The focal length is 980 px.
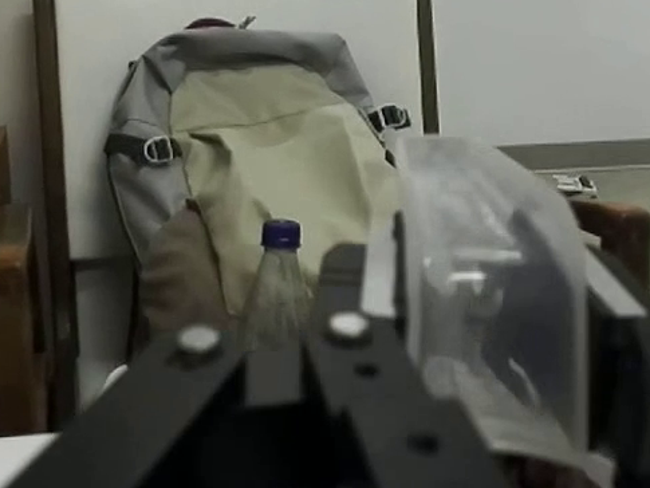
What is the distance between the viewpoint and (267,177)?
0.945 metres

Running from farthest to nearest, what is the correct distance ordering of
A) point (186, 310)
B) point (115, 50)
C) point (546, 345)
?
1. point (115, 50)
2. point (186, 310)
3. point (546, 345)

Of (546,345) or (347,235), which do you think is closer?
(546,345)

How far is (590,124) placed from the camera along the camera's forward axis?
287.5 cm

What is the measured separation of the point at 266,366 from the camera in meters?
0.126

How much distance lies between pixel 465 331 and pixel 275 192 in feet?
2.592

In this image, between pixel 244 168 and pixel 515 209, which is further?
pixel 244 168

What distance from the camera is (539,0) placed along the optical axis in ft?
8.716

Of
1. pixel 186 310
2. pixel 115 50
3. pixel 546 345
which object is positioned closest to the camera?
pixel 546 345

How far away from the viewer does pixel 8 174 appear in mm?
1135

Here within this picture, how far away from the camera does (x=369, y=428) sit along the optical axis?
0.337ft

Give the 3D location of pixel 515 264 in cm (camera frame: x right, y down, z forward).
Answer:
(2.8, 0.3, 15.0)

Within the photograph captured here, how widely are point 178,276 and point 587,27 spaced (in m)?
2.119

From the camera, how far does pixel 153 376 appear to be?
0.116 m

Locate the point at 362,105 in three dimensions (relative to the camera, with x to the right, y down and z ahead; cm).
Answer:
(3.9, -14.8, 103.7)

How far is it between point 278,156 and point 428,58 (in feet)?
0.730

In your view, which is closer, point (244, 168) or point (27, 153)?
point (244, 168)

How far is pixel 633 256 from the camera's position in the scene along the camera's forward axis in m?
0.889

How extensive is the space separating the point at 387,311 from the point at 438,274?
1.8 centimetres

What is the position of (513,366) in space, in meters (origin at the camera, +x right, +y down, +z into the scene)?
(0.028, 0.018, 0.149)

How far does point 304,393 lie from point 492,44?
264.5cm

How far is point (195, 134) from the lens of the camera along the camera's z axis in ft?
3.216
